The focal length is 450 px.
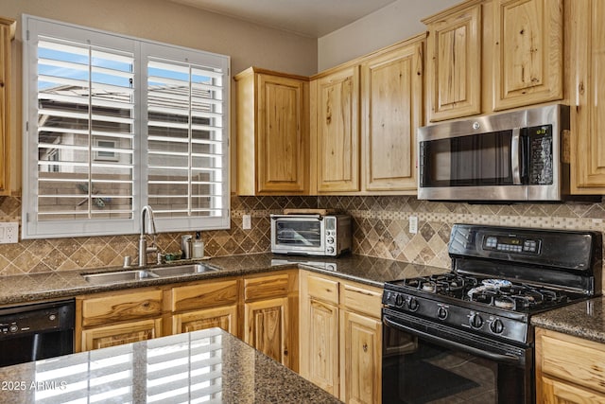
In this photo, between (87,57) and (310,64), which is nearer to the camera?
(87,57)

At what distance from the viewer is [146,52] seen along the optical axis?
10.0ft

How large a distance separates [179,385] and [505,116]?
1832mm

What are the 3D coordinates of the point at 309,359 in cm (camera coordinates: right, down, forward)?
(5, 104, 296)

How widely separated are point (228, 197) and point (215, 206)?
4.8 inches

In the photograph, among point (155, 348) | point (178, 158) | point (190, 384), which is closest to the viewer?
point (190, 384)

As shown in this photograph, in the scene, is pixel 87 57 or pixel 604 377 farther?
pixel 87 57

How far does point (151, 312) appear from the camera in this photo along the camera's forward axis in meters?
2.50

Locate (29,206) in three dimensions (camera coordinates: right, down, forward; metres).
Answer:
(-1.61, 0.03, 2.65)

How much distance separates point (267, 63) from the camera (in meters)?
3.68

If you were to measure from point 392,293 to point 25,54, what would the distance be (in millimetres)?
2504

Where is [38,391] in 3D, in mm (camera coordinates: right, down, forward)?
(-606, 433, 1025)

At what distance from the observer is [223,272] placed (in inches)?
108

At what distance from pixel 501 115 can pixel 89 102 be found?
7.85ft

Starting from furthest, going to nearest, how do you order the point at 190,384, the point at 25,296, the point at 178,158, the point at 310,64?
the point at 310,64 > the point at 178,158 > the point at 25,296 > the point at 190,384

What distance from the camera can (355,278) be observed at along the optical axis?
2551mm

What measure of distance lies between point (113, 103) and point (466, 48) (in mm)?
2158

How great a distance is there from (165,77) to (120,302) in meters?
1.60

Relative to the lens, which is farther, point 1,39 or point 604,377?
point 1,39

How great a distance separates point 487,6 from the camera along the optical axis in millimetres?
2225

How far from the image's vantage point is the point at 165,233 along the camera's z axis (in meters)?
3.18

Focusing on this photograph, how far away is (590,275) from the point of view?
2.04m

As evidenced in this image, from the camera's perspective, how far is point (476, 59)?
88.8 inches
